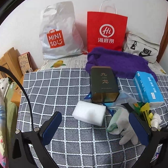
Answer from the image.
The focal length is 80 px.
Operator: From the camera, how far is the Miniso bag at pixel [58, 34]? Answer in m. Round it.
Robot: 0.28 meters
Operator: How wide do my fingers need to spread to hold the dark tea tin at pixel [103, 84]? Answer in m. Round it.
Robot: 0.09 meters
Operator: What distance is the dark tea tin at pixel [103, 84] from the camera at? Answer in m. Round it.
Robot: 0.24 meters
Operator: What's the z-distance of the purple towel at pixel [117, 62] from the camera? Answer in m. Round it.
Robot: 0.42 meters
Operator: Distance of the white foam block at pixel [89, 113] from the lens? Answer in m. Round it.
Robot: 0.20 meters
